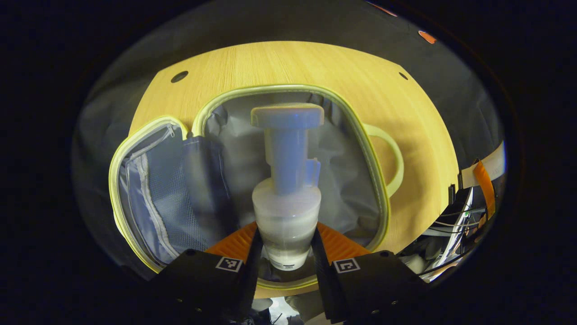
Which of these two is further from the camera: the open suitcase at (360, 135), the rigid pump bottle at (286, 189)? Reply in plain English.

The open suitcase is the more distant one.

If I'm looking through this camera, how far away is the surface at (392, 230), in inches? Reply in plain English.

The camera is 8.9 inches from the surface at (392, 230).

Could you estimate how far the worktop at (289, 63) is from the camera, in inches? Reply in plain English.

Looks like 10.9 inches.

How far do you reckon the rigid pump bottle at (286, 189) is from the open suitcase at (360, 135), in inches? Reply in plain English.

It's about 6.1 inches.

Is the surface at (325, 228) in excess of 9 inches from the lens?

no

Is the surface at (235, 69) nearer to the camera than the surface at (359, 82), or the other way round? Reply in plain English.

The surface at (235, 69), by the look of it.

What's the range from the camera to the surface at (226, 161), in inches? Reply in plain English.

About 7.8 inches.

